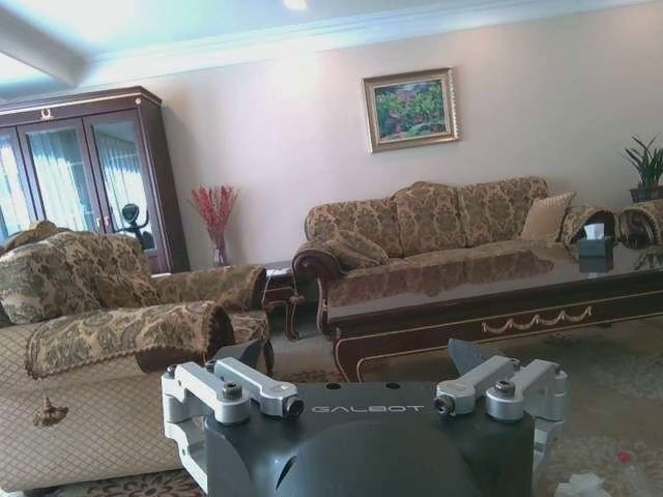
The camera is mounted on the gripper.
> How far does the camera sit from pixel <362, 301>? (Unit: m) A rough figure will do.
1.8
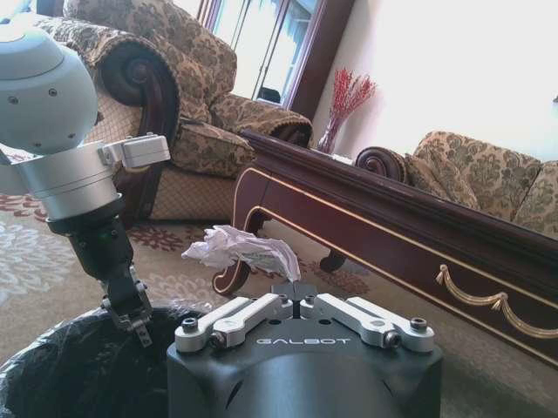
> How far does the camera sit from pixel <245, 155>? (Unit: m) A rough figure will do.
1.5
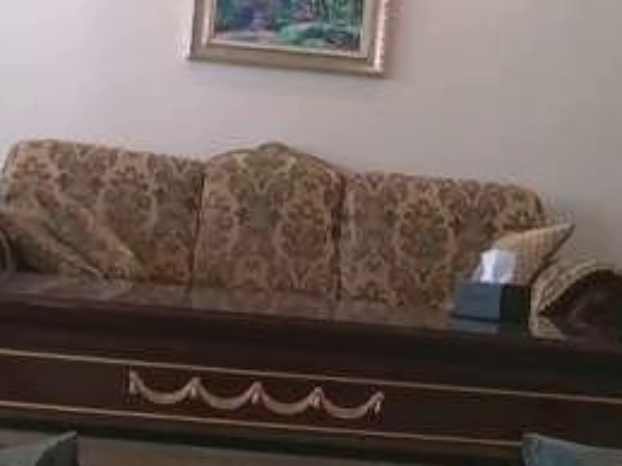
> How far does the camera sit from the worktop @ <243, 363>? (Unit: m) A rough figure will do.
1.7
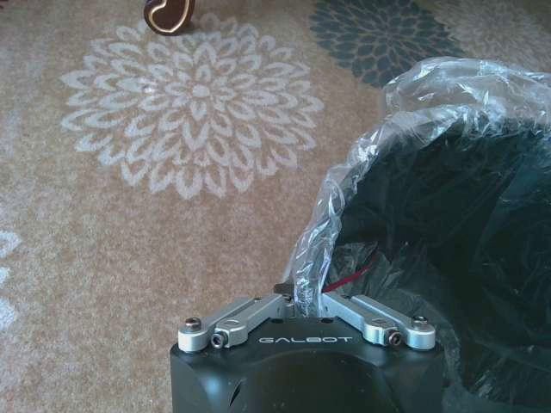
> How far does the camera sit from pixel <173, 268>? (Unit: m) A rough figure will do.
0.5
